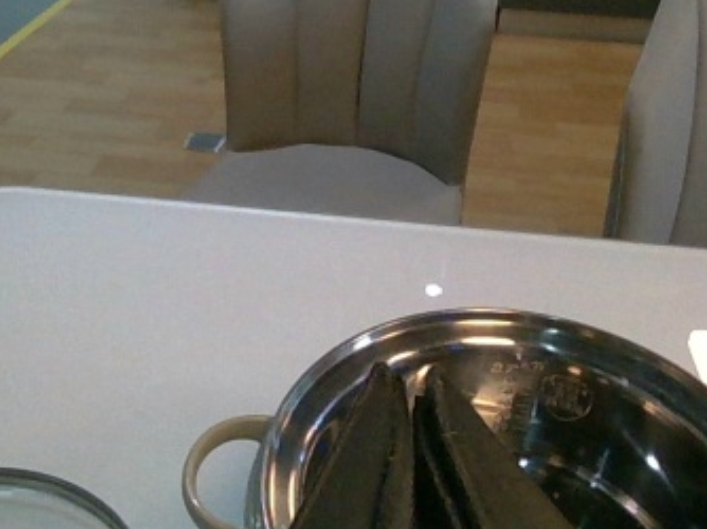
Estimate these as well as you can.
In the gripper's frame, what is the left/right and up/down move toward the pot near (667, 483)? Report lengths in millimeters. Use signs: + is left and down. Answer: -160, 257
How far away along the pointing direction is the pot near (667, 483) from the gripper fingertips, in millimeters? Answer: 219
